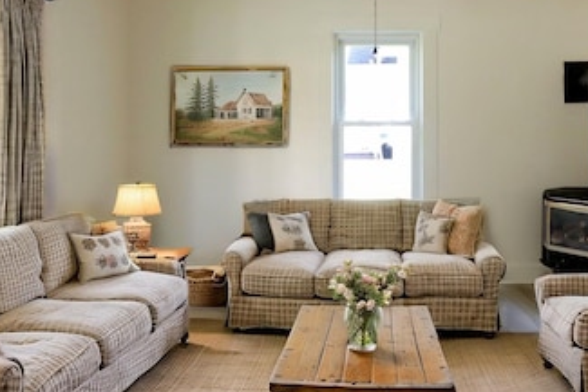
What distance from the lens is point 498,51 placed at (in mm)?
5644

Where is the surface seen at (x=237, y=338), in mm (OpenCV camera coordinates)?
(-371, 980, 4553)

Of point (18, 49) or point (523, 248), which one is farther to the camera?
point (523, 248)

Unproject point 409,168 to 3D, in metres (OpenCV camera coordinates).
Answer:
(1.13, -0.26, 5.99)

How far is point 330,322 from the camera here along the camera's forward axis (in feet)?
11.4

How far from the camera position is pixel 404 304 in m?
4.41

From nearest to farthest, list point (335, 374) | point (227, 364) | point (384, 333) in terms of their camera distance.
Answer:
1. point (335, 374)
2. point (384, 333)
3. point (227, 364)

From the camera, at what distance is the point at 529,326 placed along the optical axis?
181 inches

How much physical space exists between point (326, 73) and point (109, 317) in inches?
126

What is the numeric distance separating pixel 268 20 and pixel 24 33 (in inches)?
89.5

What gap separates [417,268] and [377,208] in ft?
3.14

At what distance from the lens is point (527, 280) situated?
5.80 meters

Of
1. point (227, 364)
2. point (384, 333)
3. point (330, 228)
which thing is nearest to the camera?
point (384, 333)

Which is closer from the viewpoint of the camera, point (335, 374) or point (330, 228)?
point (335, 374)

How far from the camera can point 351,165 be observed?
6060mm

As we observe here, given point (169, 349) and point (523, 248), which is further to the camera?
point (523, 248)

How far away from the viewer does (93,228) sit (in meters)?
4.59

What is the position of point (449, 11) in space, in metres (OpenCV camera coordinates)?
(1.46, -1.73, 5.65)

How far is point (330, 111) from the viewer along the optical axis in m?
5.86

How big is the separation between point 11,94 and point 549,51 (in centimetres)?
446

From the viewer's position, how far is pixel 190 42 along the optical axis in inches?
234

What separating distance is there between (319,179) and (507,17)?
234cm

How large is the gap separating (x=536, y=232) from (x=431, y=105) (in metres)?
1.55
